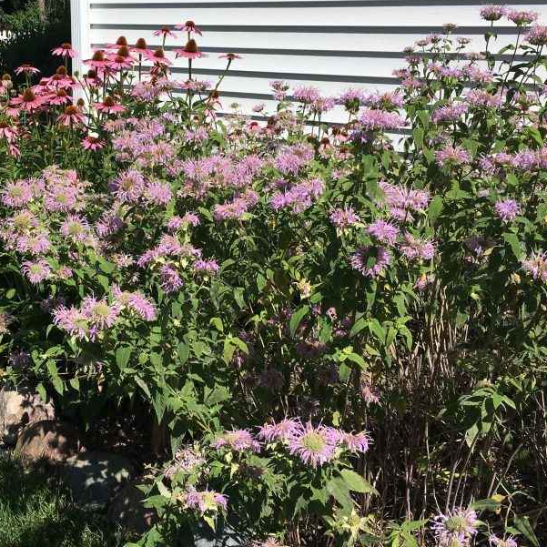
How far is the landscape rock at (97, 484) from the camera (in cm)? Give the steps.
Opposite edges: (60, 475), (134, 475)
Real span ~ 25.4 cm
Apparent span = 134 - 60 = 74 px
Focal length ~ 700 px
Distance = focal length * real span / apparent span = 700 * 25.4 / 74 = 240.3 cm
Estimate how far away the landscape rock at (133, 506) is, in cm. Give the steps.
Opposite edges: (142, 485), (108, 518)
Real span ~ 15.0 cm
Apparent span = sqrt((142 - 108)**2 + (518 - 485)**2) = 47 px
Distance = focal length * real span / apparent span = 700 * 15.0 / 47 = 223.4 cm
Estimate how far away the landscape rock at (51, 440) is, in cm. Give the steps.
Opposite edges: (14, 448), (82, 447)
Real span ~ 25.2 cm
Apparent span = sqrt((82 - 14)**2 + (448 - 447)**2) = 68 px
Distance = focal length * real span / apparent span = 700 * 25.2 / 68 = 259.4 cm
